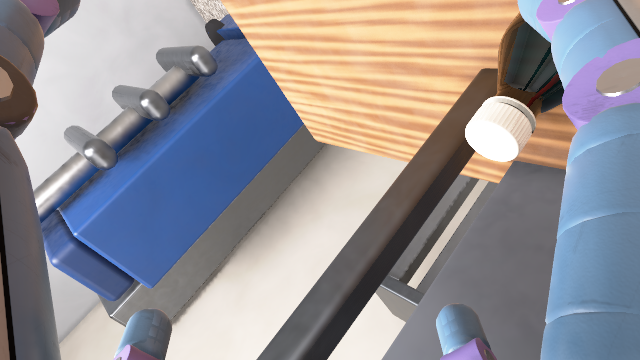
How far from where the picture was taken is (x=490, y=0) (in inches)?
15.69

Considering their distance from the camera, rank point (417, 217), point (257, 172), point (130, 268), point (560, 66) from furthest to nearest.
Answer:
point (257, 172), point (130, 268), point (417, 217), point (560, 66)

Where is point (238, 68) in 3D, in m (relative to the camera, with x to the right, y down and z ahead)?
(-0.388, -0.531, 1.981)

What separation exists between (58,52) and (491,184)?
96.02 inches

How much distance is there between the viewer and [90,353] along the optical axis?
2512mm

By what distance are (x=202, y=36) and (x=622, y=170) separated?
3.129m

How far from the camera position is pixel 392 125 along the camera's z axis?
0.681 m

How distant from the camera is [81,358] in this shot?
252.2 centimetres

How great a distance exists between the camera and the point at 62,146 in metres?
2.513

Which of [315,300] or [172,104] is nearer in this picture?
[315,300]

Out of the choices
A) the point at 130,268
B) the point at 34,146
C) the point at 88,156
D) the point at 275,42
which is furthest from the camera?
the point at 34,146

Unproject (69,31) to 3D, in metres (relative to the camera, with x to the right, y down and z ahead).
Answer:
(-1.451, -0.860, 2.411)

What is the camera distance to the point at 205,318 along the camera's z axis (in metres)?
2.226

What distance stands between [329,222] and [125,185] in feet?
3.389

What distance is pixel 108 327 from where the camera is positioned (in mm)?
2600

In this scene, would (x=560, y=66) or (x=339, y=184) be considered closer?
(x=560, y=66)

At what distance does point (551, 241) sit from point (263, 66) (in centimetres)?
172.7

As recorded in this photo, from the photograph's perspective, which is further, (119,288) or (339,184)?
(339,184)

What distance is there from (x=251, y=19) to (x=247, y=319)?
1.687 metres

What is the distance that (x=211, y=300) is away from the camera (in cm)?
230.0

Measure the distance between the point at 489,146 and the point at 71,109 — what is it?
279.5cm

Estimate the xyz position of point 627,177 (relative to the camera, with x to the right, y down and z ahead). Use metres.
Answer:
(0.046, 0.000, 0.063)

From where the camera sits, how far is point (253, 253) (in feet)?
7.857
